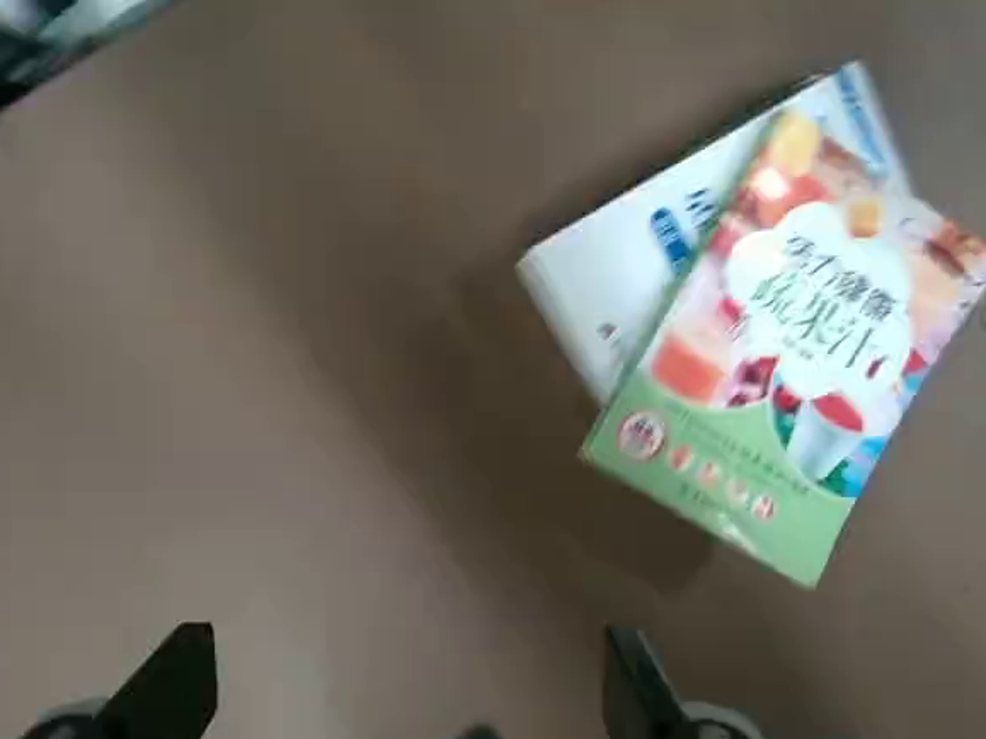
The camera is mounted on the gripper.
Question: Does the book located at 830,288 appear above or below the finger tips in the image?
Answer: Above

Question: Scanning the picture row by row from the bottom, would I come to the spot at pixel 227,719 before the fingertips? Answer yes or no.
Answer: Yes

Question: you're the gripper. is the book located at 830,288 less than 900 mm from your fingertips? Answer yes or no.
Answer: Yes

